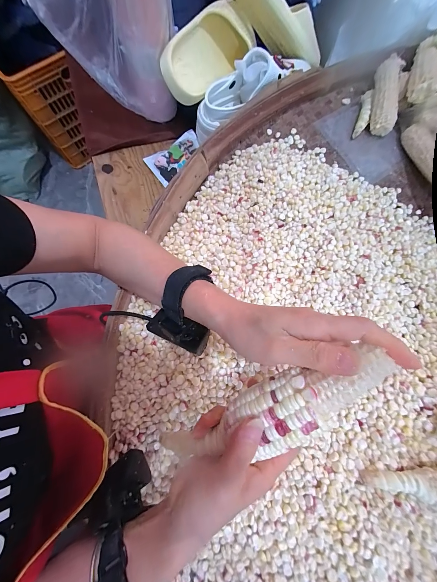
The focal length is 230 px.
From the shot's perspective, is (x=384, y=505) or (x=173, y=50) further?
(x=173, y=50)

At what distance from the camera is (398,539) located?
252 millimetres

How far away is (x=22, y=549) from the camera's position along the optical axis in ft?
0.551

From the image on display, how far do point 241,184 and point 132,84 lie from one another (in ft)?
0.816

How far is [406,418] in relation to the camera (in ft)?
0.934

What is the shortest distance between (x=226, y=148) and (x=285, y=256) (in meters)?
0.210

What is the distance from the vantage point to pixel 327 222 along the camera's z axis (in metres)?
0.373

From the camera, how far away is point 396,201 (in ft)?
1.338

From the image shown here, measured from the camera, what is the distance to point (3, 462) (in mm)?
164

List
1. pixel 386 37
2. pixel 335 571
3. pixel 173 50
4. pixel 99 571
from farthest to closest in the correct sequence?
pixel 386 37 → pixel 173 50 → pixel 335 571 → pixel 99 571

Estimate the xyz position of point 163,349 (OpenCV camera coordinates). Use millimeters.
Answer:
(-76, 81, 315)

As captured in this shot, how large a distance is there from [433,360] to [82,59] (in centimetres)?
69.4

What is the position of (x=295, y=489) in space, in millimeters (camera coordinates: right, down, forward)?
(93, 238, 271)

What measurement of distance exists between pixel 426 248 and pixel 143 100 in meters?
0.549

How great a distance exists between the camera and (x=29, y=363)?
18.7 cm

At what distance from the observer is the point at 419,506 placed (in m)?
0.267

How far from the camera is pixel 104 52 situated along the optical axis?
364 mm

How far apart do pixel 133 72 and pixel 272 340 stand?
0.465 m

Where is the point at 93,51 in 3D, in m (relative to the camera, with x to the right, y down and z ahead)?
(-0.195, -0.376, 0.354)

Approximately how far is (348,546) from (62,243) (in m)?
0.438

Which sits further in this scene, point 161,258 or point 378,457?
point 378,457

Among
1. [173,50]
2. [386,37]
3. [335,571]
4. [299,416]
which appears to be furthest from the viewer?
[386,37]

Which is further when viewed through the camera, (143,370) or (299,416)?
(143,370)
